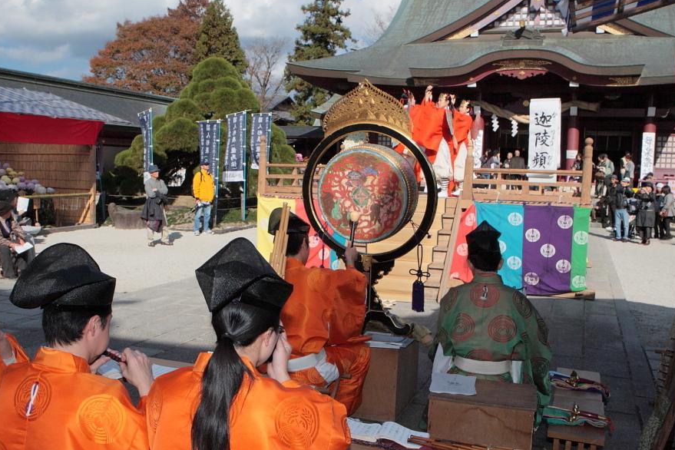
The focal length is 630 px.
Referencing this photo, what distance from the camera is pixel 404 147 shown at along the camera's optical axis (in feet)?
15.8

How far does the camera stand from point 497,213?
8.85 meters

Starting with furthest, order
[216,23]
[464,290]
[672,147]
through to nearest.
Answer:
[216,23] → [672,147] → [464,290]

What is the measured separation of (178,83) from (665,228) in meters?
26.3

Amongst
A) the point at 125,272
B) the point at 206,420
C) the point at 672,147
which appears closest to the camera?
the point at 206,420

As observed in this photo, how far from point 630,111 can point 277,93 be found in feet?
77.9

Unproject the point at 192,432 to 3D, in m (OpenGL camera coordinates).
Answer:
(-0.39, -0.56, -1.69)

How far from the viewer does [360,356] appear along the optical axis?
3977 millimetres

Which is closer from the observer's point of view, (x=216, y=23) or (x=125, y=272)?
(x=125, y=272)

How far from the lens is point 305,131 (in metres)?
24.6

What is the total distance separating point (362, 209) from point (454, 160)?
261 inches

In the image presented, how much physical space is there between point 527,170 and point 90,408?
7989 mm

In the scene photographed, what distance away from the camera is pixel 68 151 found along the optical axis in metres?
15.8

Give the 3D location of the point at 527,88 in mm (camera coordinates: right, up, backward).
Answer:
(4718, 3378, -15965)

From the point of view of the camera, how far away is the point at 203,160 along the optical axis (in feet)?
50.6

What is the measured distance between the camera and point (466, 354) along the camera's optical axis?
3425mm

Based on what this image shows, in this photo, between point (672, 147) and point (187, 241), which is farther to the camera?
point (672, 147)

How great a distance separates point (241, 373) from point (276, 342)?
1.00ft

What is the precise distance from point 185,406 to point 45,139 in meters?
13.5

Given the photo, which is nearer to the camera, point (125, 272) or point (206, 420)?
point (206, 420)

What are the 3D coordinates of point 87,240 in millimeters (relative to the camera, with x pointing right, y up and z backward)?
(-5260, -330, -13076)

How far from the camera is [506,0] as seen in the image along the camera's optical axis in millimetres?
16519

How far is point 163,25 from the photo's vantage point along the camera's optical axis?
113ft
